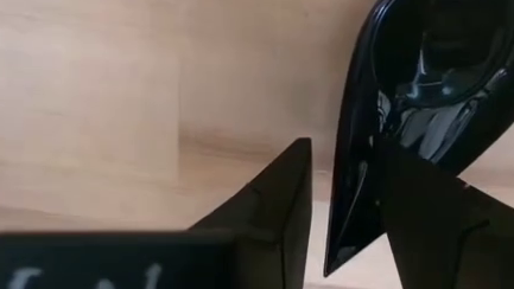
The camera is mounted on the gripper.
Question: Depth of the black teardrop plate @ (439,52) from the viewer?
(A) 299mm (B) 170mm (C) 97mm
Answer: (C) 97mm

Question: What is the two-direction offset between the gripper axis and the black teardrop plate @ (439,52)?
(A) right 22mm, then down 32mm (B) left 22mm, then down 32mm (C) left 22mm, then up 32mm (D) right 22mm, then up 32mm
Answer: (D) right 22mm, then up 32mm

